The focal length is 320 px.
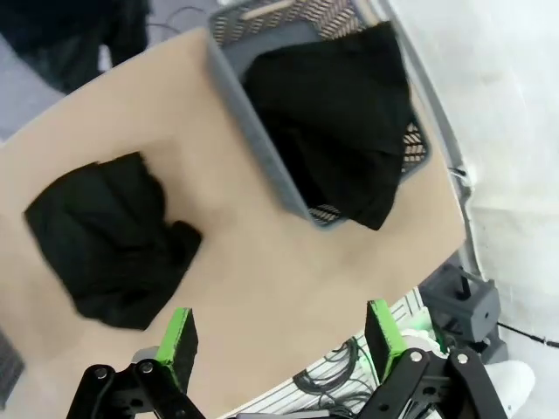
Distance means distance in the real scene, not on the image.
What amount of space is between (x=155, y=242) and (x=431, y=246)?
0.518m

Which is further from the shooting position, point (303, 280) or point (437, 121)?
point (437, 121)

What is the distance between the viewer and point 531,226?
1.297 meters

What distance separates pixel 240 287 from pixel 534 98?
1492mm

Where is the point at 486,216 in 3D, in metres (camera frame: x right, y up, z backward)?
(1.237, -0.032, -1.594)

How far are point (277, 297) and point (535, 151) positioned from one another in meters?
1.489

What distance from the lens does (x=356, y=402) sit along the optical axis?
73.9cm

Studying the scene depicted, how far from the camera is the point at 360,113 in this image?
327 millimetres

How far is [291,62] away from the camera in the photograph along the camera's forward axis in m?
0.384

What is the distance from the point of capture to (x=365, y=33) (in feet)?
1.230

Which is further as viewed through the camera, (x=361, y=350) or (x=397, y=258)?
(x=361, y=350)

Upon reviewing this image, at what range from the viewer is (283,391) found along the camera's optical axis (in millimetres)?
685

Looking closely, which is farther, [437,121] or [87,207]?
[437,121]

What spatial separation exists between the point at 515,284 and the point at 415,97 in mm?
1713

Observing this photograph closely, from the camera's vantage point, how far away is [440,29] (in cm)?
129.0

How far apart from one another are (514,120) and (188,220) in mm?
1568

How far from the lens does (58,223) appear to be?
0.360 meters

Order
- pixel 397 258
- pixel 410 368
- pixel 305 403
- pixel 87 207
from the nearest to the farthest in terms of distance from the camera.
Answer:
1. pixel 410 368
2. pixel 87 207
3. pixel 397 258
4. pixel 305 403

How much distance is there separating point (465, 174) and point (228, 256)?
1.688 metres

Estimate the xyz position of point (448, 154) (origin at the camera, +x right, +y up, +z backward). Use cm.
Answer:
(104.1, 34.5, -171.4)

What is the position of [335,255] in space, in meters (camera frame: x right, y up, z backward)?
(0.099, -0.075, -0.528)

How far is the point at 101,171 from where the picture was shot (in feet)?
1.212

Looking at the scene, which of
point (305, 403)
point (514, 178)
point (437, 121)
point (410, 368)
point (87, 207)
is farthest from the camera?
point (437, 121)
